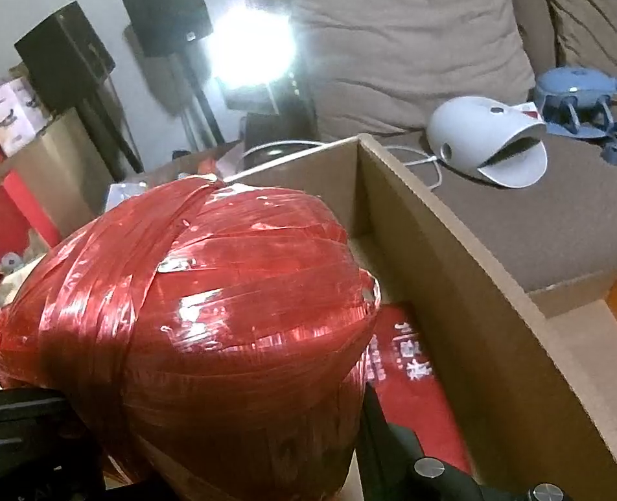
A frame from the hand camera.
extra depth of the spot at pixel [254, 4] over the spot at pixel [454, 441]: 71.2 centimetres.
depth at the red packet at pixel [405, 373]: 26.7 centimetres.
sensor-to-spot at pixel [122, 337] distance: 6.3 centimetres.
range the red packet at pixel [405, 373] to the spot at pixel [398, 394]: 1.8 centimetres.
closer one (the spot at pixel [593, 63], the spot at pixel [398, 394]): The spot at pixel [398, 394].
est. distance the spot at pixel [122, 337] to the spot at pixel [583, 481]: 18.6 centimetres.
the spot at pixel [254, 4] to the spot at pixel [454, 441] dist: 109.0 centimetres.
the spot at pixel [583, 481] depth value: 12.3 centimetres.
